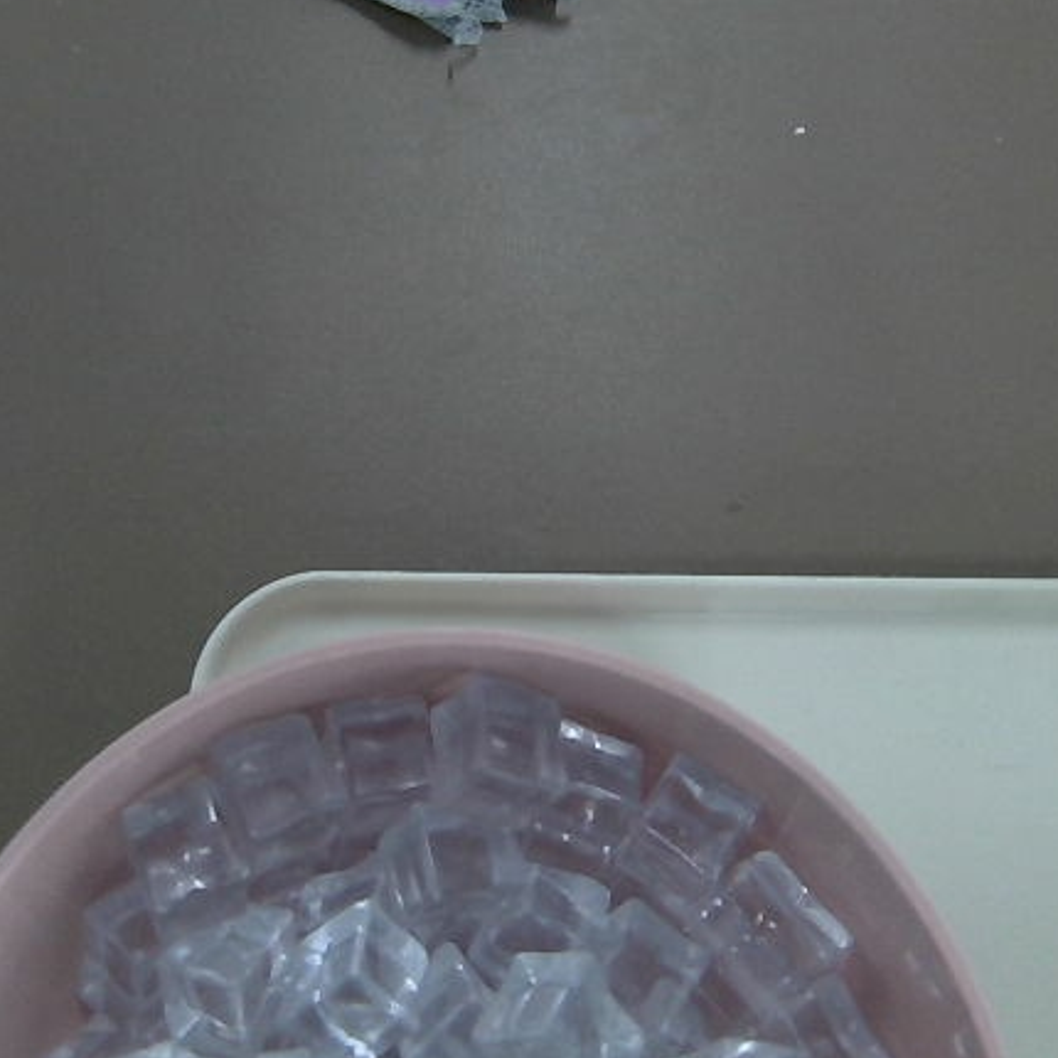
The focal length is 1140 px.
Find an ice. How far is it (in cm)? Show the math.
Pixel: (557, 1022)
Edges: (483, 1017), (628, 1017)
Size in the image = 628 − 483 = 145 px
Actual size ≈ 2.9 cm
Depth = focal length × actual size / size in the image = 1140 × 2.9 / 145 = 22.8 cm
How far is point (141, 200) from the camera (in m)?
0.344
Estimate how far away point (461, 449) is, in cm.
32.9
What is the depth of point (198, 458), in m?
0.326
